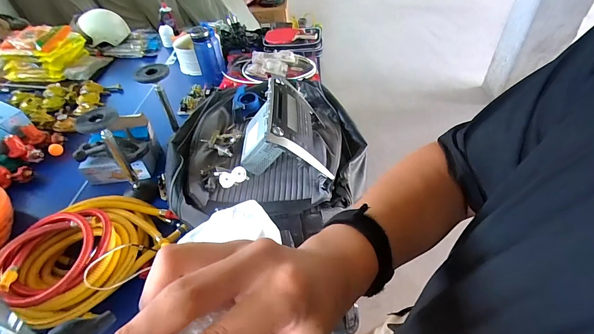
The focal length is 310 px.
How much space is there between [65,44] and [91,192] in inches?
37.76

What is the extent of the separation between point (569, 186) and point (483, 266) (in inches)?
3.71

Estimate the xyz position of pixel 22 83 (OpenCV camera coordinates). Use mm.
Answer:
(-1249, -381, 1428)

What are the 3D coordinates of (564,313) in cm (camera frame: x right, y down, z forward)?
(16.1, 8.8, 18.9)

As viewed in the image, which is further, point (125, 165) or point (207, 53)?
point (207, 53)

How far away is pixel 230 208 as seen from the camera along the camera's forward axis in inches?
30.27

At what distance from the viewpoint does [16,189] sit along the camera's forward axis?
94.0 centimetres

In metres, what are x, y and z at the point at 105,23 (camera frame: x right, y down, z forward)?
(-0.987, -0.743, 1.621)

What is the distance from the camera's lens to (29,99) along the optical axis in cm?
124.6

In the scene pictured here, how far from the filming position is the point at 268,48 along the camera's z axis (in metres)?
1.465

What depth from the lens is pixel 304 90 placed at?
113.1 cm

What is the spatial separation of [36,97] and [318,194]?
124.7 centimetres

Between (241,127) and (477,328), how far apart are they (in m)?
0.902

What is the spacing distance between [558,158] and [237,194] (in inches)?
27.96

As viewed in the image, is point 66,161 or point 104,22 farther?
point 104,22

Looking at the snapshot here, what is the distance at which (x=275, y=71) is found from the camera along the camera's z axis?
1299 mm

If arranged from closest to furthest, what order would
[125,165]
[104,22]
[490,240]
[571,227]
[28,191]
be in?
[571,227]
[490,240]
[125,165]
[28,191]
[104,22]

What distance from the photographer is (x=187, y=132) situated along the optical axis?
100.1 centimetres

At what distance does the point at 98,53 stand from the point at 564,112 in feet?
6.243

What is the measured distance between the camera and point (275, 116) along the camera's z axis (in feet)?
2.573

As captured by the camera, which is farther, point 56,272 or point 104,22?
point 104,22

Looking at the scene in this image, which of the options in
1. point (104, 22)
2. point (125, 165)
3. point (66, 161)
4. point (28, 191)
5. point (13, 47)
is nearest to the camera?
point (125, 165)

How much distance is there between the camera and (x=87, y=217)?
0.740 metres
